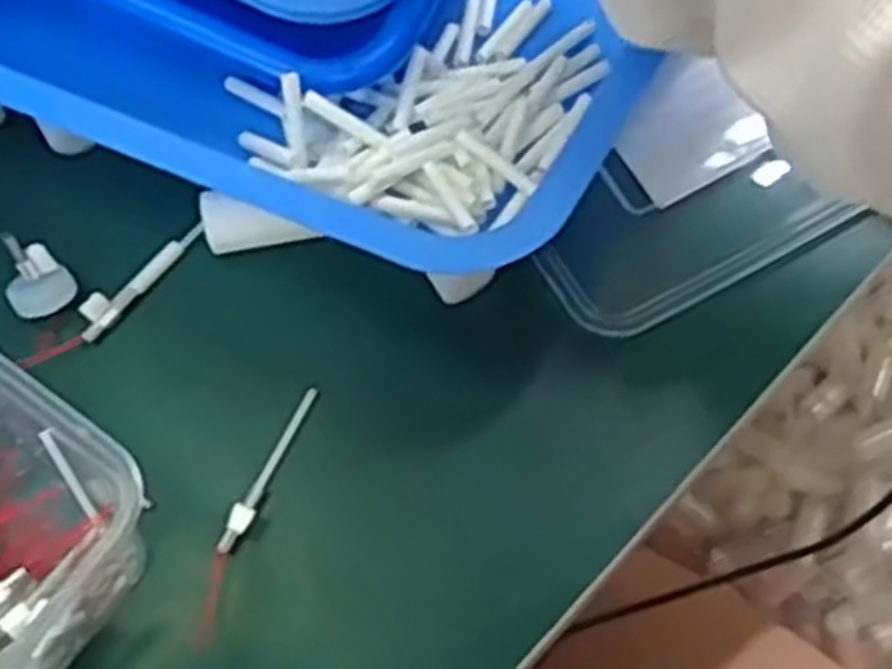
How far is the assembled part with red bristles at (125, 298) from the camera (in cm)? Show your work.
Endpoints: (56, 356), (198, 222)
Physical size: about 6.5 cm
Size in pixels = sqrt((198 - 56)^2 + (356 - 222)^2) = 195 px
Focal length: about 1060 px
Depth = focal length * physical size / size in pixels = 1060 * 6.5 / 195 = 35.3 cm
